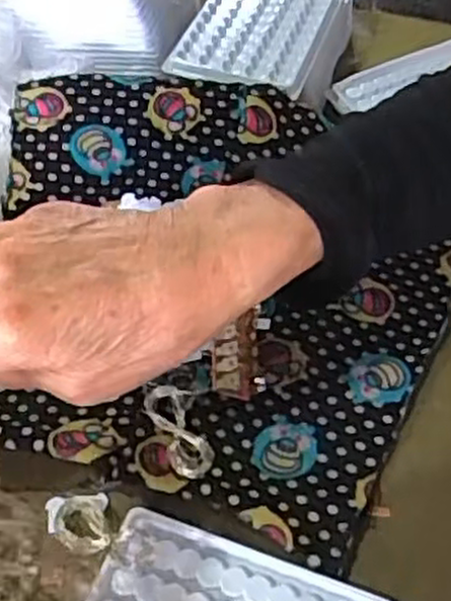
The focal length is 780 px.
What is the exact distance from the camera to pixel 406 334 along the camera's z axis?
1.407 ft

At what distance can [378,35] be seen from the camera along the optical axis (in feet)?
1.981

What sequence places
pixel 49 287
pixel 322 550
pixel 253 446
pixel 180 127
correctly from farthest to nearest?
pixel 180 127
pixel 253 446
pixel 322 550
pixel 49 287

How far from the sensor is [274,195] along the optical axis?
30.0 centimetres

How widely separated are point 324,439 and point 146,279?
16.2 cm

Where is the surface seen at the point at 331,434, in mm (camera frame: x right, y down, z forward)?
(54, 67, 398)

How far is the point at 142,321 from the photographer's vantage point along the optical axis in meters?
0.278

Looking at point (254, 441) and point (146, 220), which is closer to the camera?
point (146, 220)

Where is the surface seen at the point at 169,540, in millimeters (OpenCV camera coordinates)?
(-25, 111, 375)

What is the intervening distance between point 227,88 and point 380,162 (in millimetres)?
193

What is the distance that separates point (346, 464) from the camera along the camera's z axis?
38.7cm

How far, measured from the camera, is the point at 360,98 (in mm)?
538

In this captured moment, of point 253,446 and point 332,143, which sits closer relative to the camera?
point 332,143

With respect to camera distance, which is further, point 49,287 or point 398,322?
point 398,322

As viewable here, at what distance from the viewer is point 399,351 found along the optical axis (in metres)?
0.423

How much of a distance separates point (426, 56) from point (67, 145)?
0.895 ft

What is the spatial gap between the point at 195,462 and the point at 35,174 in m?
0.200

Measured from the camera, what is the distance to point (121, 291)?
277mm

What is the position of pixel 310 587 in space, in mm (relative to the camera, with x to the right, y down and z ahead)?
(39, 127, 357)

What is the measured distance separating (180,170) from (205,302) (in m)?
0.214

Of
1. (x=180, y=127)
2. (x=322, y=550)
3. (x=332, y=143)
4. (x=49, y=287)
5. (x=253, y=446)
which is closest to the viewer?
(x=49, y=287)

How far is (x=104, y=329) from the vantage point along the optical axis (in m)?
0.278

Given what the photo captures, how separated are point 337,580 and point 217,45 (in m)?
0.342
